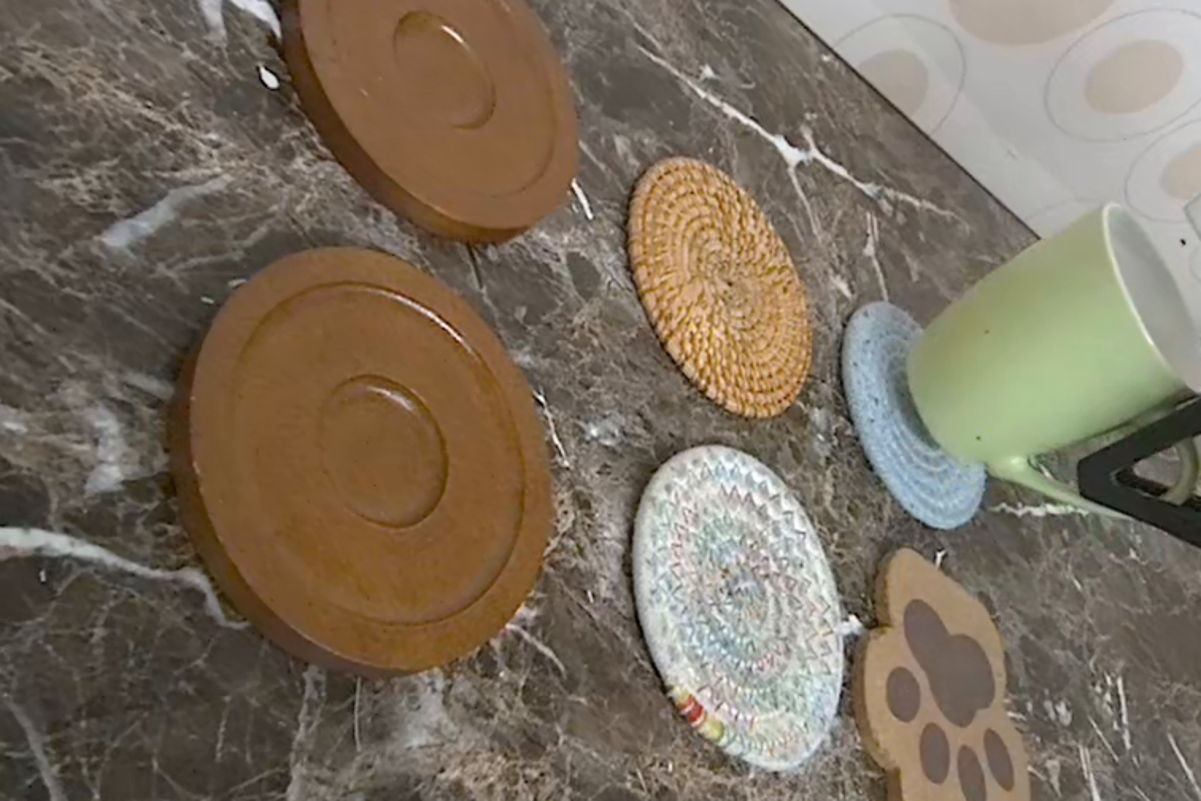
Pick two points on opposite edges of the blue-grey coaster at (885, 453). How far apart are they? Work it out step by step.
Real size ≈ 10.5 cm
Opposite edges: (857, 311), (955, 528)
Size in the image = √((955 - 857)² + (528 - 311)²) = 238 px
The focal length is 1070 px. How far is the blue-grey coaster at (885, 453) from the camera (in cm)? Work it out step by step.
Depth = focal length × real size / size in the image = 1070 × 10.5 / 238 = 47.2 cm
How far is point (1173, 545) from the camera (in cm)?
71.1
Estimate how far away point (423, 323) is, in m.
0.31
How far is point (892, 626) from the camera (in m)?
0.44
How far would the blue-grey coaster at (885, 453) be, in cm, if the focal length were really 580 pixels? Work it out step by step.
Depth = focal length × real size / size in the image = 580 × 10.5 / 238 = 25.6 cm
